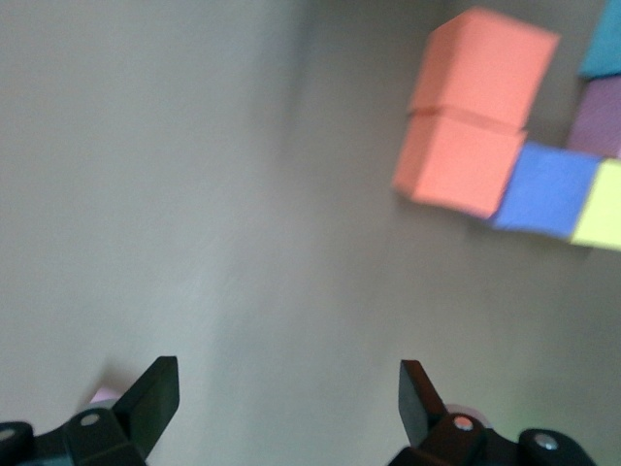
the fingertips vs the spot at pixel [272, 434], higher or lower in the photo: higher
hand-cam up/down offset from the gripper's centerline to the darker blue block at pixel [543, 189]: 87 millimetres up
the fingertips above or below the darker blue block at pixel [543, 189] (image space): below
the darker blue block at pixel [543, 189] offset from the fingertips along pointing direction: 111 millimetres
